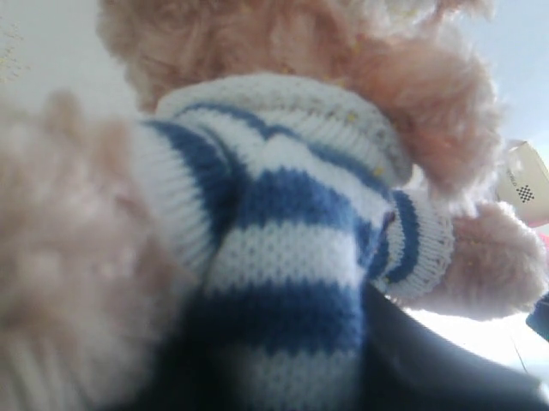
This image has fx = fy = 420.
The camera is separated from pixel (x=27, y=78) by 0.315 metres.
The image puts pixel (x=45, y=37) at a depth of 0.344 metres.
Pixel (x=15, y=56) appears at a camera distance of 0.316 metres.
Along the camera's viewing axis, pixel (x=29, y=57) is 0.324 metres out.
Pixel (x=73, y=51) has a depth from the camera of 0.359 metres.
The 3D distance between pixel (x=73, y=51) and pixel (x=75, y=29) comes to 0.027 metres.
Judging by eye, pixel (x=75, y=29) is 0.373 metres from the camera.
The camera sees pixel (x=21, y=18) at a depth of 0.336 metres.
